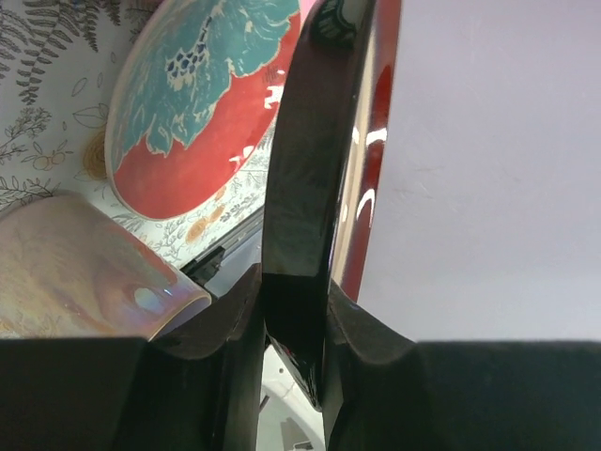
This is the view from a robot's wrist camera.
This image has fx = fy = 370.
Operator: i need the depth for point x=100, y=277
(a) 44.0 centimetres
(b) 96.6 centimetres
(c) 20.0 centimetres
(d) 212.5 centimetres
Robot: c
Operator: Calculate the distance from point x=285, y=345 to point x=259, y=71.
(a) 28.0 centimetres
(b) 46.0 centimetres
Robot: a
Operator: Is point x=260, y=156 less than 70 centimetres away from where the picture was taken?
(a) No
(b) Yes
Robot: b
